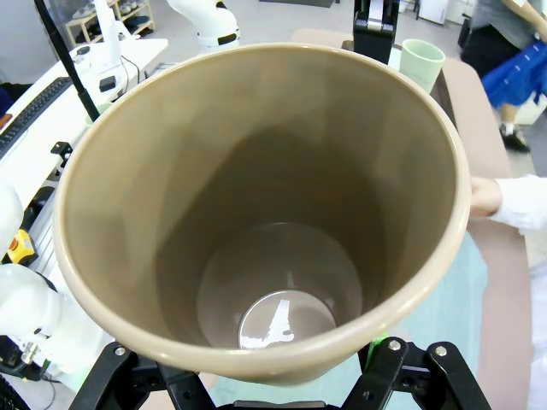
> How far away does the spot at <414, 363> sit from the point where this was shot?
That's 8.8 cm.
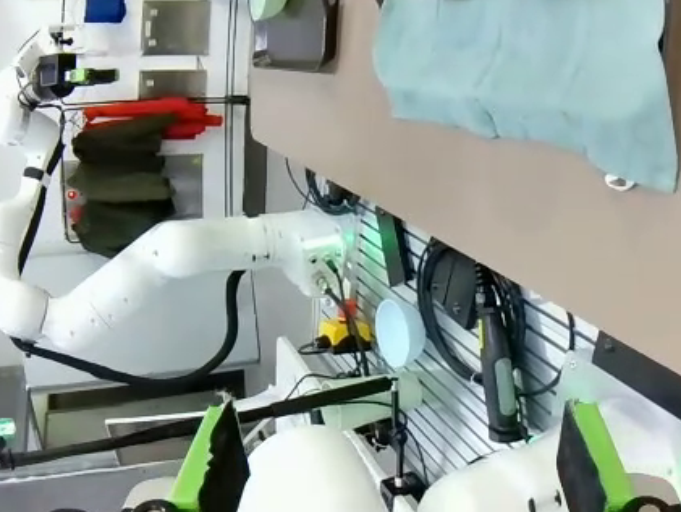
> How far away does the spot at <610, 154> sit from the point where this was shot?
That's 37.6 cm.
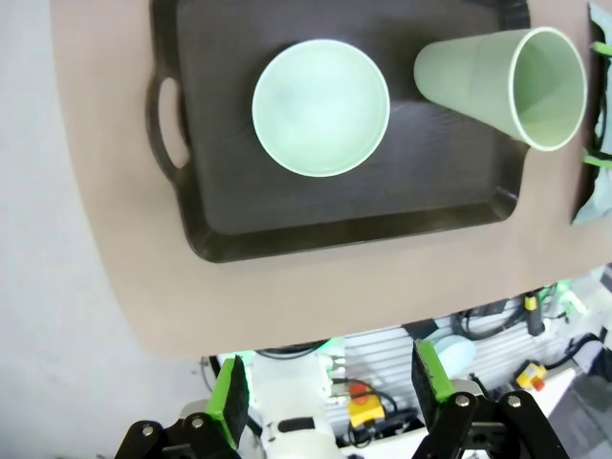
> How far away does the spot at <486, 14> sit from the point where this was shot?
That's 31.0 cm.
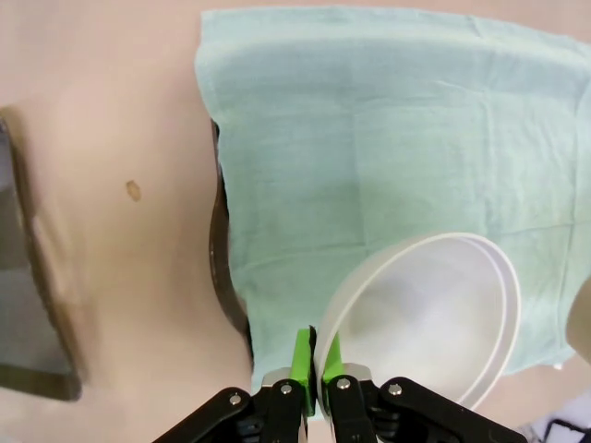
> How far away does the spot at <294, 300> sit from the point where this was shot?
That's 24.4 cm.
